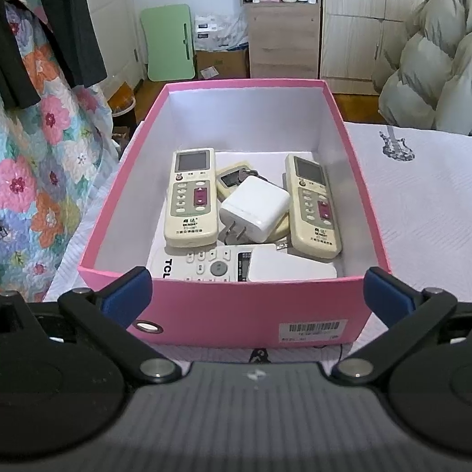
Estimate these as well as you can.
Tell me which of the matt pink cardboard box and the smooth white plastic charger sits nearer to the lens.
The matt pink cardboard box.
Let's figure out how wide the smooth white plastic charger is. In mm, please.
~54 mm.
